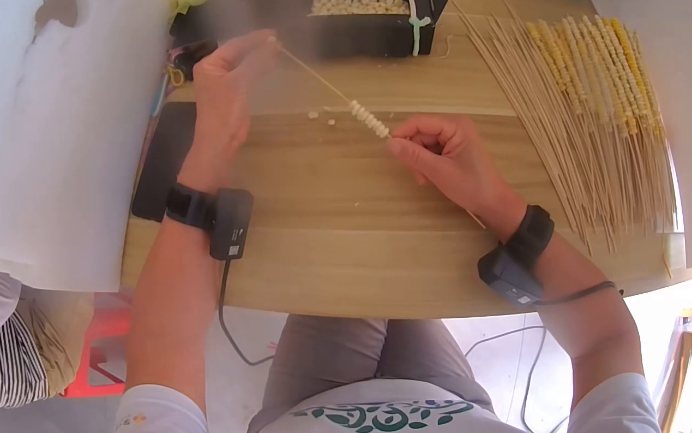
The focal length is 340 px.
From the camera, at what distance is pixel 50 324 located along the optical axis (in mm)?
538

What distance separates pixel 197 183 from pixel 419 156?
21.4cm

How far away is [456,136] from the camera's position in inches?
11.17

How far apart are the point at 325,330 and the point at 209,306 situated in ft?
0.569

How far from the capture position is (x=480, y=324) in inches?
42.38

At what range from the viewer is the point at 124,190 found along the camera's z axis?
36.8 cm

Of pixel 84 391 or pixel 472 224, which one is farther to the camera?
pixel 84 391

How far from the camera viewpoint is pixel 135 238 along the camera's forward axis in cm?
36.9

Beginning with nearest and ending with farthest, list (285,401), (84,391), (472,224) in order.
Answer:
(472,224)
(285,401)
(84,391)

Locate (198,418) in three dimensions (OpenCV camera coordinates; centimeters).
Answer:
(-12.7, 19.0, 24.5)

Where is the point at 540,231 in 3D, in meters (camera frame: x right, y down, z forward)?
(0.187, 0.018, 0.281)

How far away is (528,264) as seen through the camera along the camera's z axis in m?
0.278

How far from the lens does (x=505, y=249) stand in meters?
0.280

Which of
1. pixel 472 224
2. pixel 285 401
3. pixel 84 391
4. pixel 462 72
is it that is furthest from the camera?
pixel 84 391

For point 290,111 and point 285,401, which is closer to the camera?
point 290,111

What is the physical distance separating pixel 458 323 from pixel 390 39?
3.286ft

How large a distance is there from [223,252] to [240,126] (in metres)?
0.128

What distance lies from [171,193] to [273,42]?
193mm

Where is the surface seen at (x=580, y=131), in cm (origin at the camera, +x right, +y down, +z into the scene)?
(31.3, -10.0, 34.9)

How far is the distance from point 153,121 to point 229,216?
238 millimetres

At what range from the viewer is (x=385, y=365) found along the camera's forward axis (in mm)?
476

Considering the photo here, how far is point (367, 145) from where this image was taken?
37.1cm
